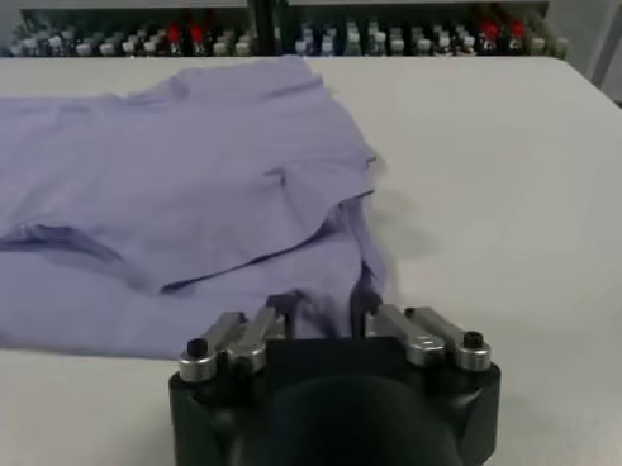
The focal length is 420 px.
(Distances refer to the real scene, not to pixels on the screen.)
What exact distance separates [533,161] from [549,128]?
2.63 inches

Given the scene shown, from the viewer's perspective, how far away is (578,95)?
43.5cm

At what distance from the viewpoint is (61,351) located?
0.226 m

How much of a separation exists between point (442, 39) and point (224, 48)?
671 millimetres

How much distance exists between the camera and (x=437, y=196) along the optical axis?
311 mm

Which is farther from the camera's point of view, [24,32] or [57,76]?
[24,32]

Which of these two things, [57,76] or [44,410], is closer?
[44,410]

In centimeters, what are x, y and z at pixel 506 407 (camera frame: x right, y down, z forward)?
(9.0, 8.0, 18.7)

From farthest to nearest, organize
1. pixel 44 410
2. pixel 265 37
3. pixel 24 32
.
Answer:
pixel 24 32 → pixel 265 37 → pixel 44 410

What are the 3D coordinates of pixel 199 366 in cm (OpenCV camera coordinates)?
(-4.1, 5.0, 15.8)

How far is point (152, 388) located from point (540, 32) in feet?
4.991

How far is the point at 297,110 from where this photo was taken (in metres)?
0.426

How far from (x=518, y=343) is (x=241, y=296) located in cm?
15.2

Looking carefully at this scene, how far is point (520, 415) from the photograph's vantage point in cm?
18.3

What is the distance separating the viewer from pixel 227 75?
1.651 ft

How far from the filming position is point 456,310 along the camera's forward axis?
23.0cm

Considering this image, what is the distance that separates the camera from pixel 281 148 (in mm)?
366

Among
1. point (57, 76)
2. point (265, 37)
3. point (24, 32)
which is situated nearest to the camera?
point (57, 76)

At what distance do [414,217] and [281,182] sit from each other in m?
0.102

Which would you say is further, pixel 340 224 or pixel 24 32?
pixel 24 32

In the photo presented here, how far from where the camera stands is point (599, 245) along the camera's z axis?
0.864 feet

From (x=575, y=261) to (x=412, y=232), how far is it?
10.3 cm

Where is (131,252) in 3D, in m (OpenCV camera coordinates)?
(-0.113, 0.012, 0.270)
